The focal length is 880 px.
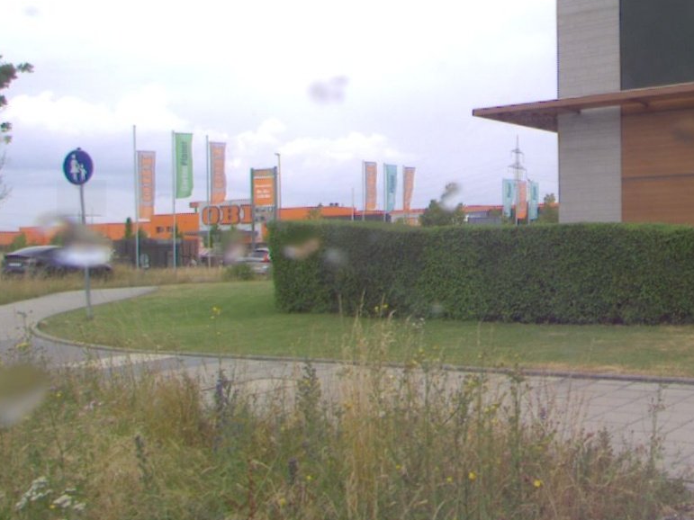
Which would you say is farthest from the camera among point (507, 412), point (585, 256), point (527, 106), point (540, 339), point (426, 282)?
point (527, 106)

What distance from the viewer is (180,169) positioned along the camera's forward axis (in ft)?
215

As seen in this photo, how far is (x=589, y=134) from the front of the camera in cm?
1869

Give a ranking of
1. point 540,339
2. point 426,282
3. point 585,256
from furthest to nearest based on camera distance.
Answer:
point 426,282 > point 585,256 > point 540,339

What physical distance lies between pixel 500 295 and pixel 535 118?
799cm

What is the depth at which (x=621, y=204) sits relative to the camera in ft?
59.5

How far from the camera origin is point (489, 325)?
1296cm

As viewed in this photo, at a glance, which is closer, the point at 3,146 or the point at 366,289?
the point at 366,289

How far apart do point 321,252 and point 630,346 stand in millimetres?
7589

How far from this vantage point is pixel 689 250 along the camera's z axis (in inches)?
431

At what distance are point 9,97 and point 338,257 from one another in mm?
13489

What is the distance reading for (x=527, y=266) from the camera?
12769 mm

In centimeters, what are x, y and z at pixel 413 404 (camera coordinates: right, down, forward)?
(36, 75, 480)

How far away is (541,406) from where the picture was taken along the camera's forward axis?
6855 millimetres

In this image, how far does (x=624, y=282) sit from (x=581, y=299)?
0.72m

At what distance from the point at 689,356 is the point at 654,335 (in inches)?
78.4

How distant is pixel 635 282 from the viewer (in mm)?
11554

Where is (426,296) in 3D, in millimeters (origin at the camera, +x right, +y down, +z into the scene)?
(1297, 570, 14376)

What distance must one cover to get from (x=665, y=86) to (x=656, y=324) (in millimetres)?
7689

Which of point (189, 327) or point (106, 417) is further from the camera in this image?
point (189, 327)

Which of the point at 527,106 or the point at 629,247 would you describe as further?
the point at 527,106

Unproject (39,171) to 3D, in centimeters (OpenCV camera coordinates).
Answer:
(-506, -144, 1653)

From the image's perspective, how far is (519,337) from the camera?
11.4 metres
